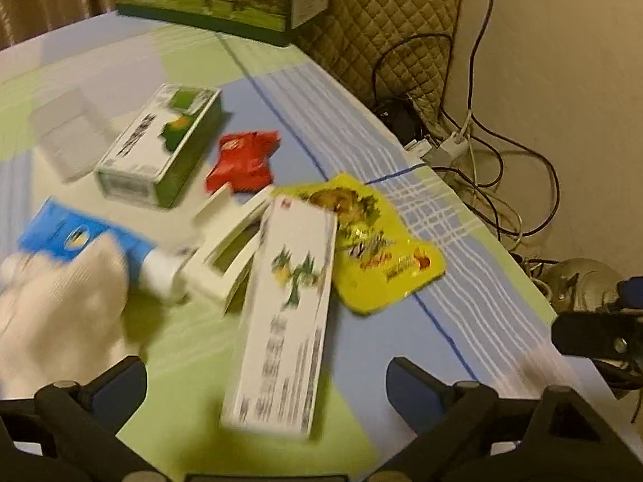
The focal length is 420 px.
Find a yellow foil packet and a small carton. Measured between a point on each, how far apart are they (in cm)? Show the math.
Yellow foil packet: at (382, 265), depth ≈ 26.6 cm
Small carton: at (270, 396), depth ≈ 18.5 cm
Offset across the image ≈ 9.4 cm
Depth offset = 26.6 - 18.5 = 8.1 cm
Distance = √(offset across the image² + depth offset²) = √(9.4² + 8.1²) = 12.4 cm
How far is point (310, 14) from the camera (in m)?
0.44
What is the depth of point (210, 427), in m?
0.21
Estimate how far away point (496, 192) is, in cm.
78.1
